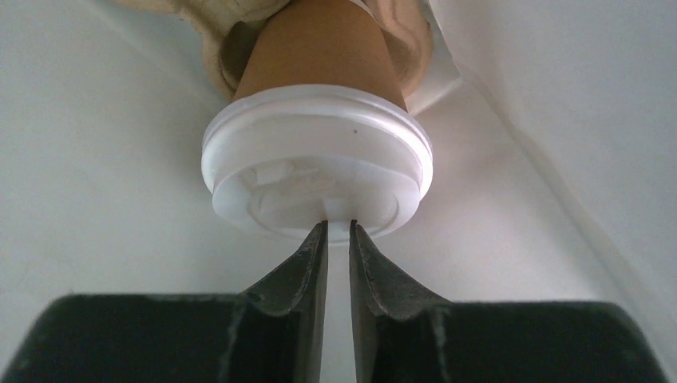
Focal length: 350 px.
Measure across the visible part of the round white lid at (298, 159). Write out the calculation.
Actual size ≈ 9.3 cm
Endpoints: (203, 147), (431, 176)
Apparent size = √((431 - 203)² + (176 - 147)²) = 230 px
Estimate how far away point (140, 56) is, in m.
0.174
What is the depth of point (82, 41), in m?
0.157
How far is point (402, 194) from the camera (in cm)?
14.2
